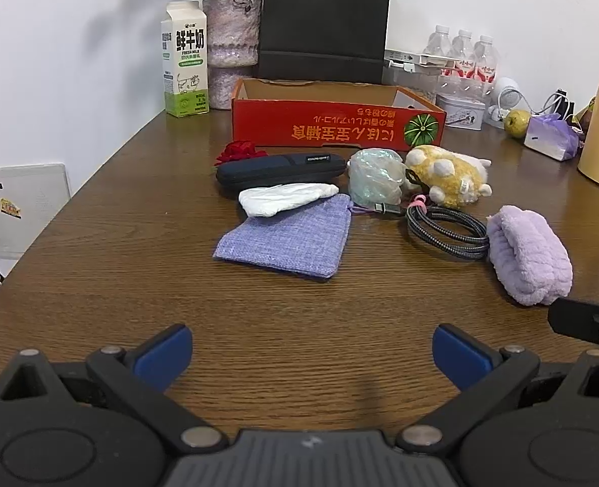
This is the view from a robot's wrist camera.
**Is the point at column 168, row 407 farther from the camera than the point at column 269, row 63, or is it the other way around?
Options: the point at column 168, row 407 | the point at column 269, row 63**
the point at column 269, row 63

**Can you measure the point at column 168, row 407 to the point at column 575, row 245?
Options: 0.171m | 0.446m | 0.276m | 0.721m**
0.446m

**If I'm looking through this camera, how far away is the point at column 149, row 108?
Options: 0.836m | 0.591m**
0.836m

